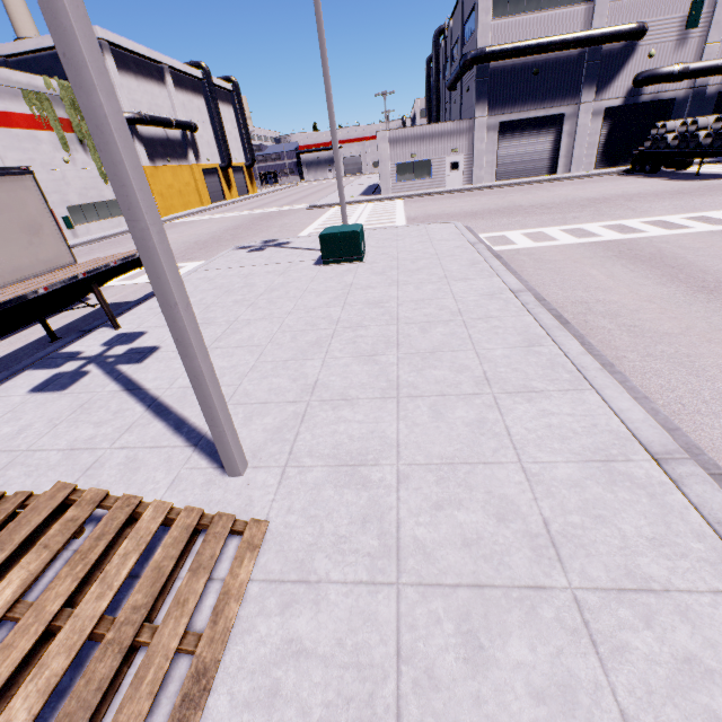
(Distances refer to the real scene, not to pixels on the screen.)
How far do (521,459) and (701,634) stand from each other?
1.68m

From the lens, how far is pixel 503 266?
9.54 meters

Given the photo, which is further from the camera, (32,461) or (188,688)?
(32,461)

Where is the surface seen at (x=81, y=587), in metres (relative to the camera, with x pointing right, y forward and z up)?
(-2.15, 2.77, -1.74)

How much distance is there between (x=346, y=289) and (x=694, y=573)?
8.12 meters

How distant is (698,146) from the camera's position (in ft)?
71.5

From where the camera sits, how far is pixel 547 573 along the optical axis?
273 cm

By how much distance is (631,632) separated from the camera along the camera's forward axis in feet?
7.72

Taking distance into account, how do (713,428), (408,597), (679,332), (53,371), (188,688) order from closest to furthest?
(188,688), (408,597), (713,428), (679,332), (53,371)

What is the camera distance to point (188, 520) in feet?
10.4

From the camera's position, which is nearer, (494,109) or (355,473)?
(355,473)

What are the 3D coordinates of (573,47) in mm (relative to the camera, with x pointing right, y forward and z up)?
(15398, 26141, 22669)

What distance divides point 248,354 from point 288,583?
451 cm

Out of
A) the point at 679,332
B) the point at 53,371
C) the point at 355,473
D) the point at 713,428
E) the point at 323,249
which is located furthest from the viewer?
the point at 323,249

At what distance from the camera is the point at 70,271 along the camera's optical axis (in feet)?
28.8

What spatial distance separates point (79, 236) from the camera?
29203 mm

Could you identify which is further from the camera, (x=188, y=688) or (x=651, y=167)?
(x=651, y=167)

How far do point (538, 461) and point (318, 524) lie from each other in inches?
89.7

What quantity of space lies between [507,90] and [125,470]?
35.9 m

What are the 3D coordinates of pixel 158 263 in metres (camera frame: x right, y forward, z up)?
(-1.60, 2.85, 0.77)

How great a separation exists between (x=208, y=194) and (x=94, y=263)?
1881 inches

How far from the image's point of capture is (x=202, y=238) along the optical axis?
22953 millimetres

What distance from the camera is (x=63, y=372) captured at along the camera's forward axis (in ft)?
22.7
